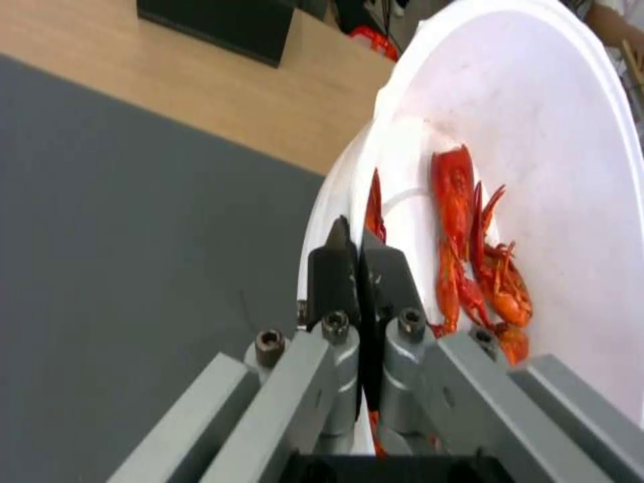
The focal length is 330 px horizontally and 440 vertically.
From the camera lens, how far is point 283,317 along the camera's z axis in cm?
38.0

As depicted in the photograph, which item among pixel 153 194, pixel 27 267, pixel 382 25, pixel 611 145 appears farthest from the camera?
pixel 382 25

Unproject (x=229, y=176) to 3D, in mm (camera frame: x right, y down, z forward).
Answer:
(-114, -63, 418)

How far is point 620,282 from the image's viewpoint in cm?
20.2

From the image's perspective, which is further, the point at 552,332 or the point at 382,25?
the point at 382,25

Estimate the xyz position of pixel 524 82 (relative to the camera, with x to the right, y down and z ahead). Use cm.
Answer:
(12.6, -7.4, 19.8)

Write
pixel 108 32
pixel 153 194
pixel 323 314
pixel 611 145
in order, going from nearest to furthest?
pixel 323 314
pixel 611 145
pixel 153 194
pixel 108 32

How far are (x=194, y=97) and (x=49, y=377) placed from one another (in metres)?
0.29

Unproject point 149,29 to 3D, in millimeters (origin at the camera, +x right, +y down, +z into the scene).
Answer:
(-235, -223, 456)

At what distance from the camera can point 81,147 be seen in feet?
1.18

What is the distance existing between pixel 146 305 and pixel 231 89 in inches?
10.17

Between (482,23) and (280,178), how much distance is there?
1.026ft

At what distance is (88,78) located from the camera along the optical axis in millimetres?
394

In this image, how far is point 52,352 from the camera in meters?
0.29

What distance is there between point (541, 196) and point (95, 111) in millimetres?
453

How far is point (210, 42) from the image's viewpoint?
1.568 feet

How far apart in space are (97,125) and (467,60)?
390 millimetres

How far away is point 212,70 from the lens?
47.0cm

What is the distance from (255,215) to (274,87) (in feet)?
0.58

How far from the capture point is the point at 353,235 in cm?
13.4

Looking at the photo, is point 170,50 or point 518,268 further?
point 170,50

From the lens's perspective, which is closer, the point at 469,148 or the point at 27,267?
the point at 469,148

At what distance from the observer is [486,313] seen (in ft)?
0.76
